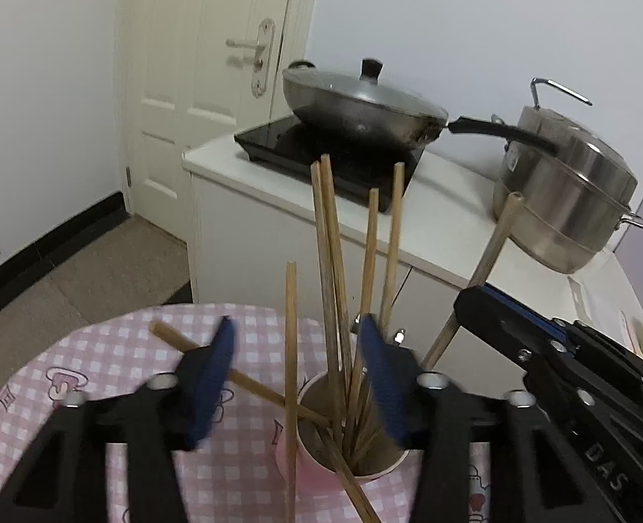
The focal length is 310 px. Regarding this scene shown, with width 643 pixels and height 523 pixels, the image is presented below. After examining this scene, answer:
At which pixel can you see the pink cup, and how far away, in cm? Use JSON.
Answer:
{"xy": [310, 475], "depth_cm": 16.7}

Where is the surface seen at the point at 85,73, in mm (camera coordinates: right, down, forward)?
(-1013, -809, 877)

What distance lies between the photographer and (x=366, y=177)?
1.419 feet

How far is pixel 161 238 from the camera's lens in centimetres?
139.0

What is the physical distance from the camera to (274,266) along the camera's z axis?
1.624ft

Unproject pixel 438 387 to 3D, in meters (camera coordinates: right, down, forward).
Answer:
(0.033, 0.035, 0.078)

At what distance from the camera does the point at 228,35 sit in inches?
29.85

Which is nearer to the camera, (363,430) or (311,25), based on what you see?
(363,430)

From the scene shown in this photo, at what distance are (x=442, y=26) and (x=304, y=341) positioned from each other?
2.446ft

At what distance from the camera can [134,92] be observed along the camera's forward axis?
1030 mm

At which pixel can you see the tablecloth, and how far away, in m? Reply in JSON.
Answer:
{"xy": [93, 362], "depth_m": 0.244}

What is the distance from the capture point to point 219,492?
0.19 metres

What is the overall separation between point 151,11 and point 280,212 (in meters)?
1.11

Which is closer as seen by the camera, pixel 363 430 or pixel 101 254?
pixel 363 430

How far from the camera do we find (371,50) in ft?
2.15

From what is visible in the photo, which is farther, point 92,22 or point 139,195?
point 139,195

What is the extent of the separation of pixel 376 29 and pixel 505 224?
75.9 cm

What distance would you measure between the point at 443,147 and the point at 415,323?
515 millimetres

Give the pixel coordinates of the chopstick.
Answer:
(291, 401)

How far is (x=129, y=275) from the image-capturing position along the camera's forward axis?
3.837ft
